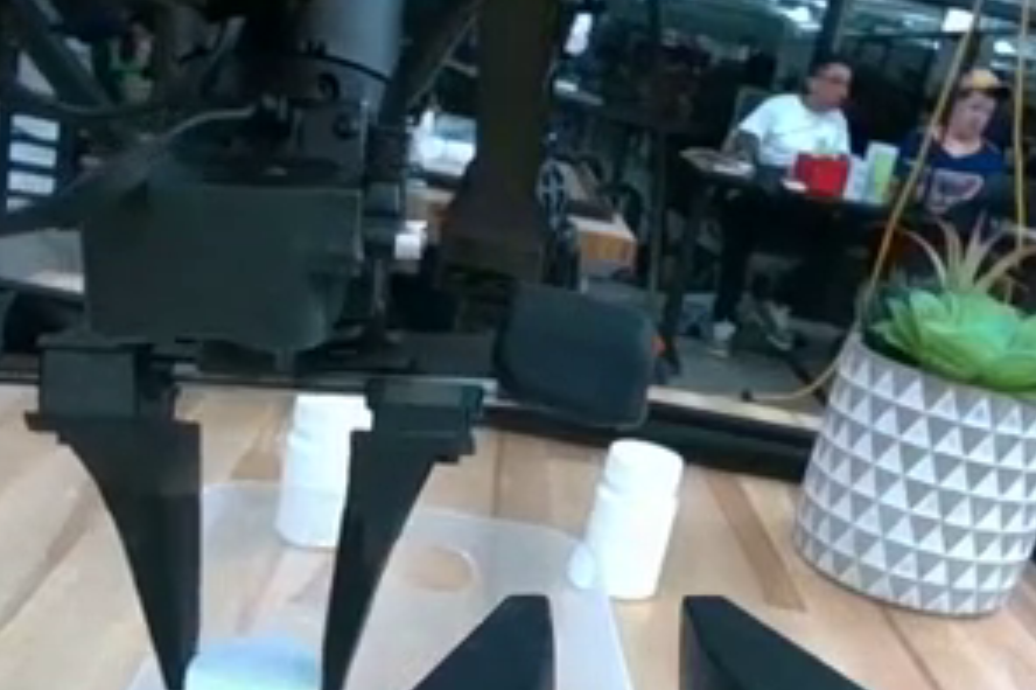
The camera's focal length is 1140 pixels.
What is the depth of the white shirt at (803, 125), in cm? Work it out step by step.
Physical size ≈ 25.5 cm
Opposite edges: (759, 136), (841, 117)
Apparent size = sqrt((841 - 759)^2 + (136 - 117)^2) = 84 px
Distance = focal length * physical size / apparent size = 1140 * 25.5 / 84 = 346.1 cm
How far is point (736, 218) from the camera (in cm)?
355.0
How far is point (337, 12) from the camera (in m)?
0.260
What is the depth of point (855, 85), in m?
3.828
